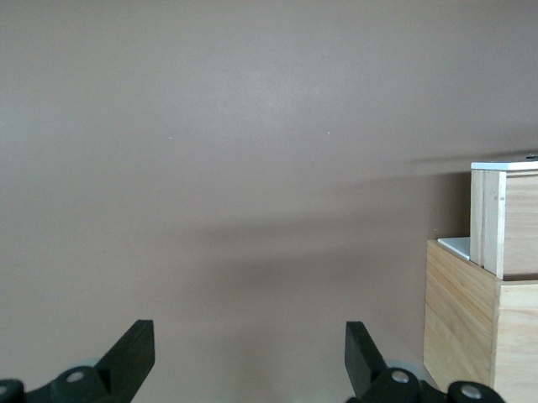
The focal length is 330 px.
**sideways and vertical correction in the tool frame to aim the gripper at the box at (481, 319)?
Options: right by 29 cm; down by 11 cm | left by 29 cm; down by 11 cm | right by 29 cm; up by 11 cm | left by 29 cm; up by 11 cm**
right by 29 cm; down by 11 cm

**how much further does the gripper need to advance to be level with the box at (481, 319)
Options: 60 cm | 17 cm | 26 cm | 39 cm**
26 cm

